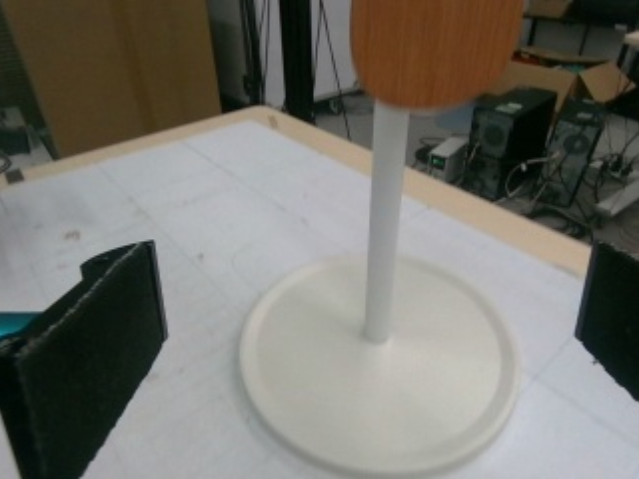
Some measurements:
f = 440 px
Depth of the spot at pixel (542,182) from the viewer?
Answer:
5.5ft
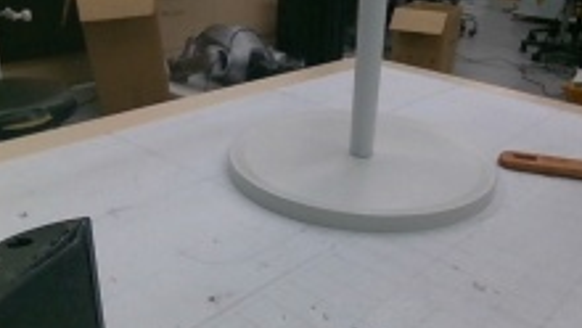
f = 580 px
Depth of the spot at pixel (78,247) from the viewer?
Answer:
0.3ft
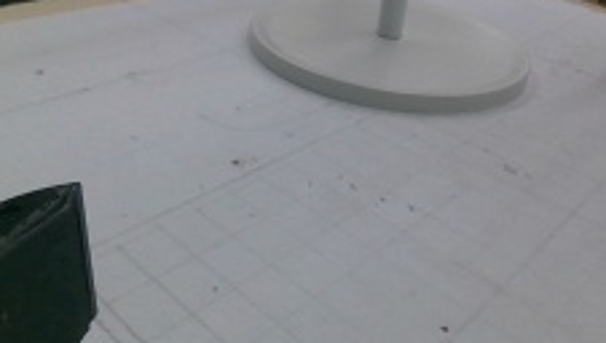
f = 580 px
Depth of the spot at pixel (521,76) from the viewer?
Answer:
1.3ft
